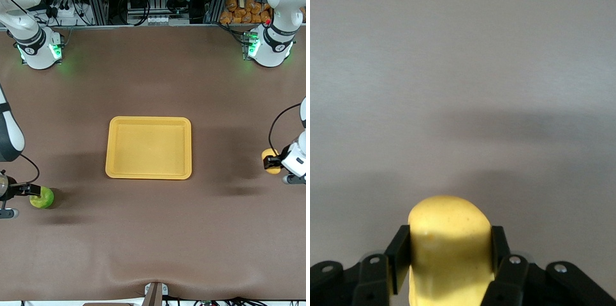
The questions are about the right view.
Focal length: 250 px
- Determine whether the potato at (450, 251) is positioned at a distance of less than 5 centimetres from the camera. Return JSON.
- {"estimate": false}
- Ranking the surface at (326, 287) and the surface at (611, 81) by distance from the camera, which comes out farther? Return JSON.
- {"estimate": "surface at (611, 81)"}
- please estimate depth for the surface at (503, 164)
Report lengths in cm. Return JSON.
- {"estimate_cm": 24.9}
- Estimate the distance from the camera to the surface at (520, 27). Report lengths in cm. Return JSON.
- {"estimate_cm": 22.6}
- Looking at this photo, what's the depth of the surface at (450, 245) (cm)? Return JSON.
- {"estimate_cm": 13.2}
- Range to the surface at (360, 52) (cm)? Return JSON.
- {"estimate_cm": 22.2}
